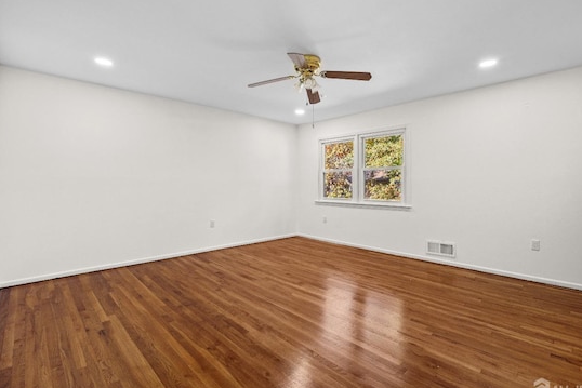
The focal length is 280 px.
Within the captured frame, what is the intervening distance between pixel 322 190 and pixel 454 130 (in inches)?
108

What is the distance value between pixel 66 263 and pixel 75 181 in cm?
103

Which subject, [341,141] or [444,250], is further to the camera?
[341,141]

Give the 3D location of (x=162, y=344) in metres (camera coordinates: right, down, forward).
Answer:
(-0.92, 1.09, 2.16)

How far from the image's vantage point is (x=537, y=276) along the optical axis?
3.33 metres

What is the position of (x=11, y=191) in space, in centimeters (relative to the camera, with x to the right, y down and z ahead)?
(-316, -3, 335)

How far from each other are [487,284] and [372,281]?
1.31 metres

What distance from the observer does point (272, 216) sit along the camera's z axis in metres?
5.97

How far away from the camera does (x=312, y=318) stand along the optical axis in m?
2.50

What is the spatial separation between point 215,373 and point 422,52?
3.25 metres

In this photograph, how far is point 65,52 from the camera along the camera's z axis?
2931 millimetres

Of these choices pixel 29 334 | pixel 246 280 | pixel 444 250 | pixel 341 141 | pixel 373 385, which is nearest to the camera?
pixel 373 385

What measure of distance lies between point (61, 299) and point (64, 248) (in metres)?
0.98

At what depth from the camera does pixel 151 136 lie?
434 cm

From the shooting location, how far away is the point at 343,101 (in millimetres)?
4456

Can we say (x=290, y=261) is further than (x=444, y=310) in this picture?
Yes

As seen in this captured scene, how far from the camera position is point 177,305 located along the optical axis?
2822mm

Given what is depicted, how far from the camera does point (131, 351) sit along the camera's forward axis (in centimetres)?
207

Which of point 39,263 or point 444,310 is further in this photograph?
point 39,263

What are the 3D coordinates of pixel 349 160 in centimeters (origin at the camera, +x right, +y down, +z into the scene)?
(116, -66, 545)

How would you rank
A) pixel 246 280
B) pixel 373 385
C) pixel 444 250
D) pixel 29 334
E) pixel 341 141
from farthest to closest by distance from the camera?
1. pixel 341 141
2. pixel 444 250
3. pixel 246 280
4. pixel 29 334
5. pixel 373 385

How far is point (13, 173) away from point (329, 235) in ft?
15.5

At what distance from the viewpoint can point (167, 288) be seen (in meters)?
3.27
